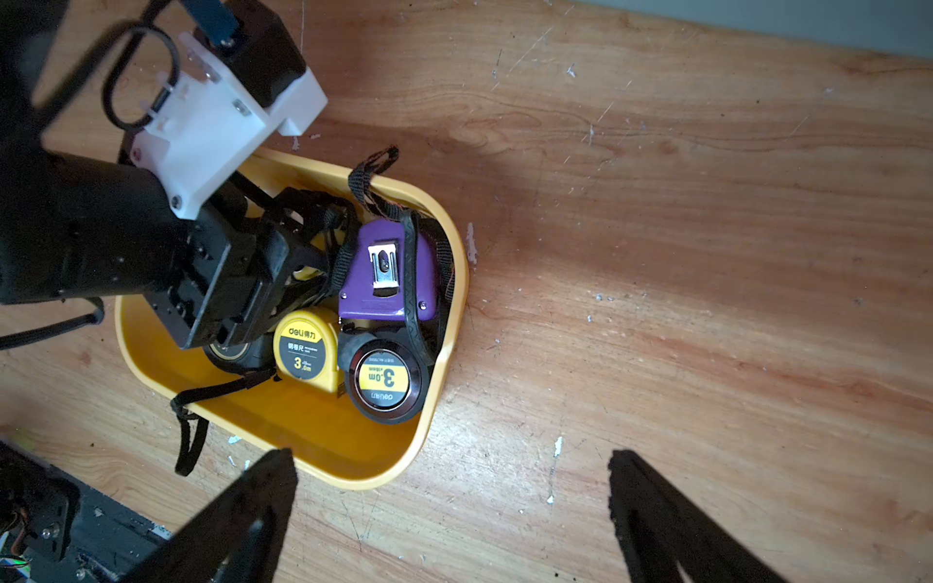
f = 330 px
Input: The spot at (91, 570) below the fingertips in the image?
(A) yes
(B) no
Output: A
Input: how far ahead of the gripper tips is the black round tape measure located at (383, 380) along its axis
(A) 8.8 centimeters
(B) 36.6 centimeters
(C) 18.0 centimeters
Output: A
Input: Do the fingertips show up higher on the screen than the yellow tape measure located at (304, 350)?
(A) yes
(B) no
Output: B
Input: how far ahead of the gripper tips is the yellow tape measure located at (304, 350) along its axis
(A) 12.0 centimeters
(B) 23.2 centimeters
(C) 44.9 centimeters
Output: A
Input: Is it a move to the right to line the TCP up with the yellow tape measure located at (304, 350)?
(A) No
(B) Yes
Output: A
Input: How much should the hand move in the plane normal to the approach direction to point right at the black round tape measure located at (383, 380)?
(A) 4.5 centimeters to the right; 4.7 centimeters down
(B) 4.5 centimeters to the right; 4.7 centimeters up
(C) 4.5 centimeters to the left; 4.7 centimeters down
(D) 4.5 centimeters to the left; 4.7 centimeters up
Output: C
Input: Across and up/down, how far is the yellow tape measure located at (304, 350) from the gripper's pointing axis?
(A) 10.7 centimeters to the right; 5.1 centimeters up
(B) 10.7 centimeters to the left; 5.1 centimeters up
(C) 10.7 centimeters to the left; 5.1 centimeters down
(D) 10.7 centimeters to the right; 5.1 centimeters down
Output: C
